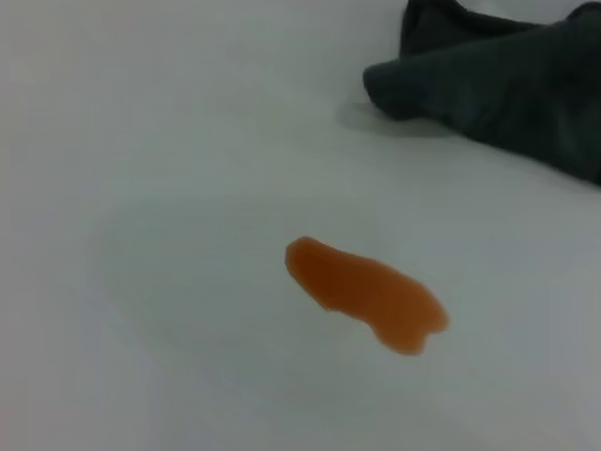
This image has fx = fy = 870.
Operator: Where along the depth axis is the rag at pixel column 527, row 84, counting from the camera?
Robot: 36.6 cm.
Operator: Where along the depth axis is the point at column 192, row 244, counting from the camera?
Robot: 31.2 cm.
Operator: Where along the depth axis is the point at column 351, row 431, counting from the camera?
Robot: 27.5 cm.
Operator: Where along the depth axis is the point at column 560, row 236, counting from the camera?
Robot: 34.6 cm.
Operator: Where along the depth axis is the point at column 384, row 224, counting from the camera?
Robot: 33.4 cm.
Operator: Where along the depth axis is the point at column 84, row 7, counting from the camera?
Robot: 38.3 cm.
